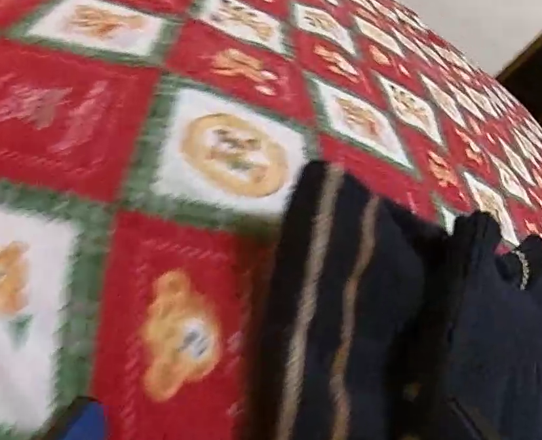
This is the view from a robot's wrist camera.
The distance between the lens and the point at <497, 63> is 1924 mm.
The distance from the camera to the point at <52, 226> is 124 mm.
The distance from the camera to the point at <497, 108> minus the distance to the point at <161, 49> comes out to 573 mm.
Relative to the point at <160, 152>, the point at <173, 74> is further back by 38 mm.
